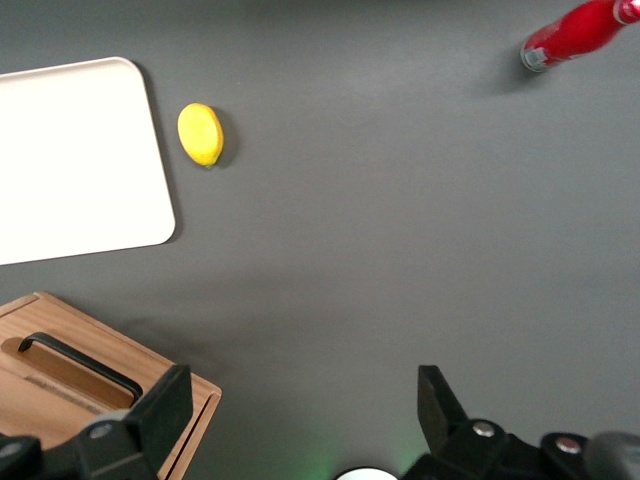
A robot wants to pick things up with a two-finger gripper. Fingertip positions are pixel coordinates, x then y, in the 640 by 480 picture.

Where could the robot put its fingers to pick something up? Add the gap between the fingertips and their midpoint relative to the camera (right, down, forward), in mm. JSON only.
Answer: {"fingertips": [[178, 136], [233, 137]], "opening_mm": 80, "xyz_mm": [-170, -148, 549]}

